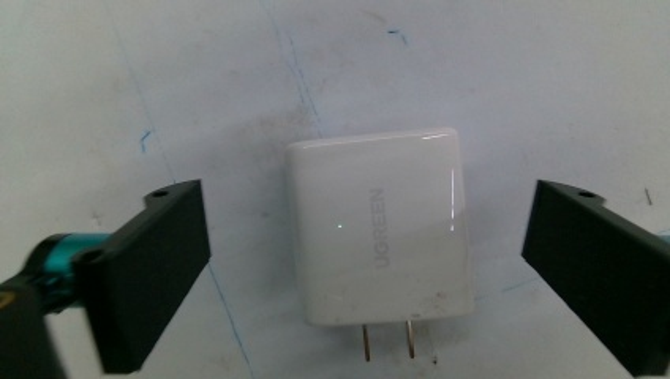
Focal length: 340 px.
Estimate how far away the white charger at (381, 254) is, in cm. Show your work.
True size ~ 5.5 cm
Edge pixels: (371, 134), (388, 321)
Apparent size = sqrt((388 - 371)**2 + (321 - 134)**2) = 188 px
Distance = focal length * true size / apparent size = 340 * 5.5 / 188 = 9.9 cm
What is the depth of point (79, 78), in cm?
12.1
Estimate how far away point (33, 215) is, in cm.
12.3
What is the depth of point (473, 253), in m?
0.113
